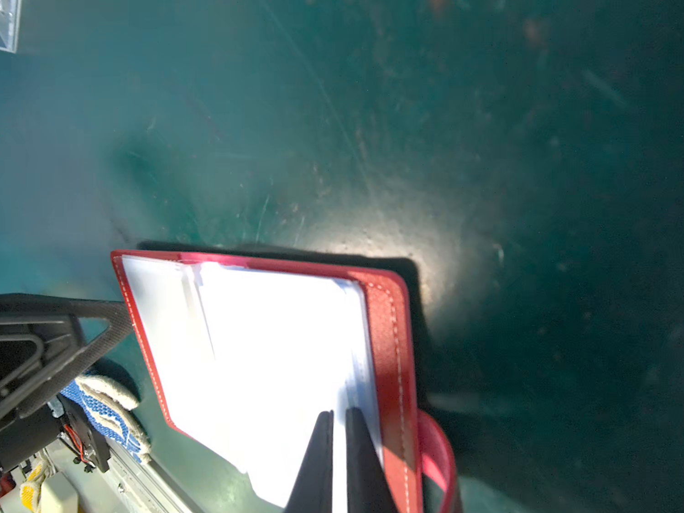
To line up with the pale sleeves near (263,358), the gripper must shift left.
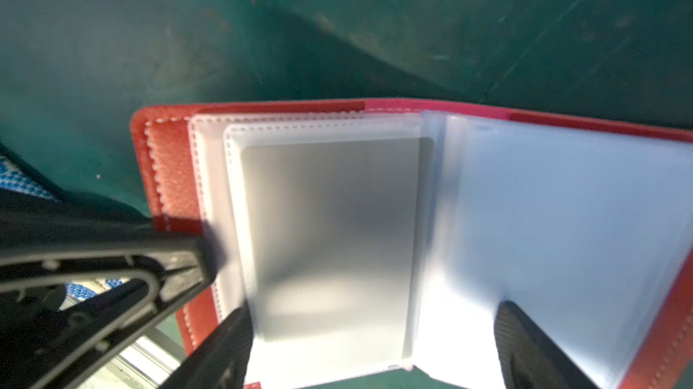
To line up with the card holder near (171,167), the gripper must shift left.
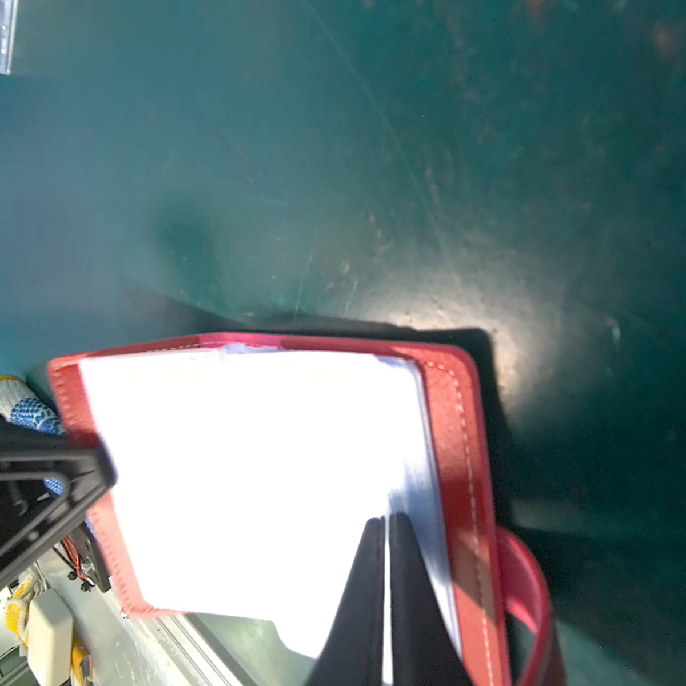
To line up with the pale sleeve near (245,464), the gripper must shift left.
